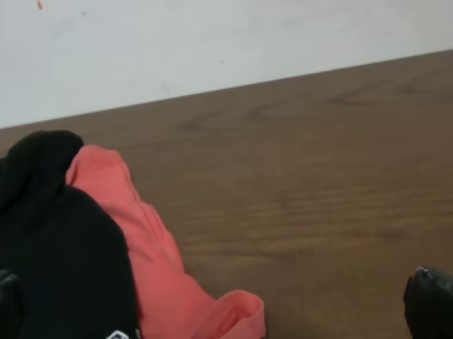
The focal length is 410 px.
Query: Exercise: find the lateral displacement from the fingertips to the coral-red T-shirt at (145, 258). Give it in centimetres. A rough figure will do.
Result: 6 centimetres to the left
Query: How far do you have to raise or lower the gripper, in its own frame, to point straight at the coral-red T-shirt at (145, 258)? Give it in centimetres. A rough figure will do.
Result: 15 centimetres down
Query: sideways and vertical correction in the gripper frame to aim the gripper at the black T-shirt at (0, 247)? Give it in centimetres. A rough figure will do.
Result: 19 centimetres to the left and 17 centimetres down
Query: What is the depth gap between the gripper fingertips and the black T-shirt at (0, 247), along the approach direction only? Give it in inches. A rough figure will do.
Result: 9 inches
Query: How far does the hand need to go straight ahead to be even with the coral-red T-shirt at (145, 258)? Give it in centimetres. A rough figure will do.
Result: 18 centimetres
